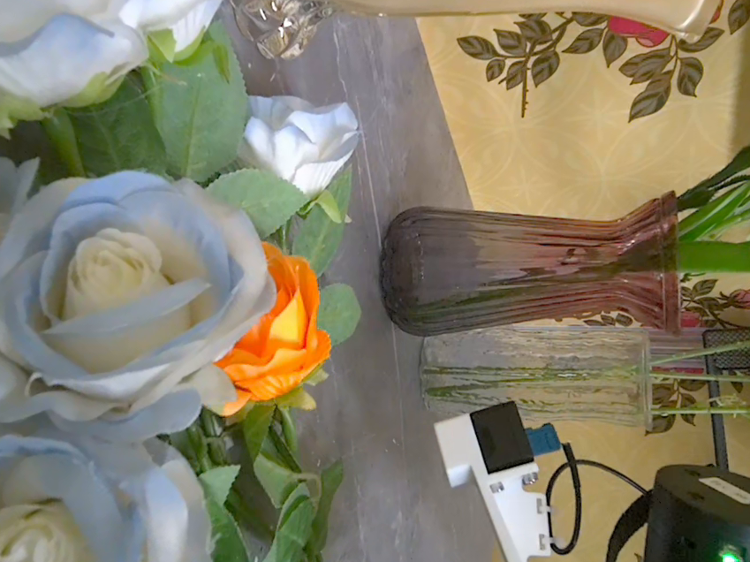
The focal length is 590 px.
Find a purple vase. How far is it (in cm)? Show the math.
Location: (471, 270)
Edges: (380, 275), (677, 263)
Size in the image = sqrt((677 - 380)^2 + (275 - 263)^2) = 297 px
Actual size ≈ 21.3 cm
Distance = focal length * actual size / size in the image = 590 * 21.3 / 297 = 42.3 cm
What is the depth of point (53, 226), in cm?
15.1
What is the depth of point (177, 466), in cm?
15.1
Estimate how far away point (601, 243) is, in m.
0.426
